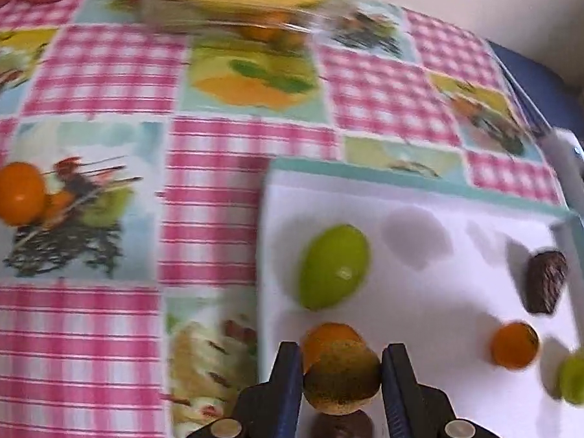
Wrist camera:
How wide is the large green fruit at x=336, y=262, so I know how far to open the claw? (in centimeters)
4 cm

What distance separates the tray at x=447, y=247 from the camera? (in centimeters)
29 cm

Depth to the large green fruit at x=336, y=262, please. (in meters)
0.22 m

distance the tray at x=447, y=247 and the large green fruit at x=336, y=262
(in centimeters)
11 cm

